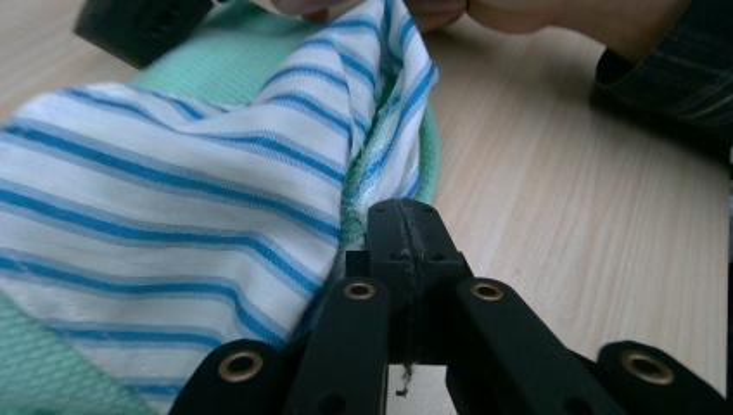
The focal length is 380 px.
1. How big is the depth gap between the spot at x=242, y=56 and the spot at x=210, y=303? I need it in cm. Return JSON.
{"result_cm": 5.0}
2. How big is the depth gap between the spot at x=545, y=313 and the spot at x=54, y=241? I need it in cm. Return JSON.
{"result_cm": 5.9}
3. Judge whether the spot at x=329, y=120 lies more than 20 cm away from the camera. Return JSON.
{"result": false}
4. Camera-to-spot at x=38, y=363 range? I need it in cm. Return JSON.
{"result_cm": 7.9}
5. What depth does the camera see the spot at x=540, y=196 at? I need it in cm. Return JSON.
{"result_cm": 17.0}
6. What's the length of the vector from the spot at x=54, y=241 to the spot at x=210, y=303? I need it in cm. Return JSON.
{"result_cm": 3.8}
